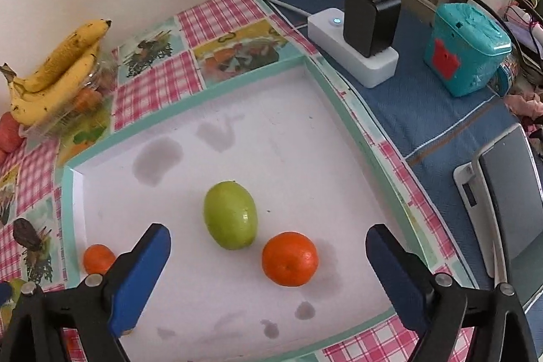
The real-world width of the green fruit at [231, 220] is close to 1.5 in.
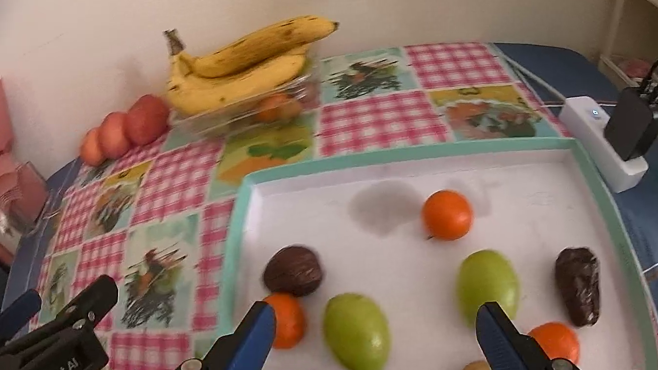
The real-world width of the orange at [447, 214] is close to 1.3 in.
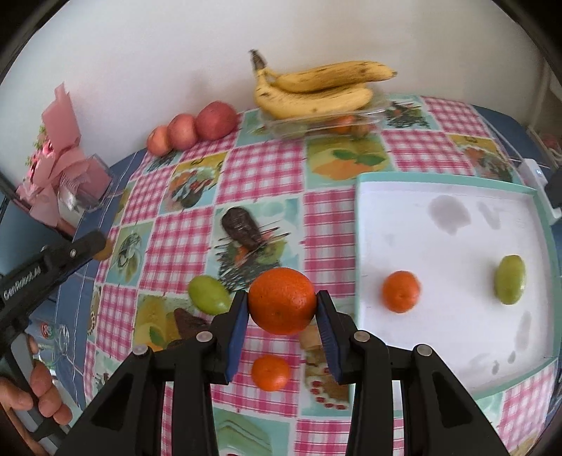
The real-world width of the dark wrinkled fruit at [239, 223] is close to 1.2 in.
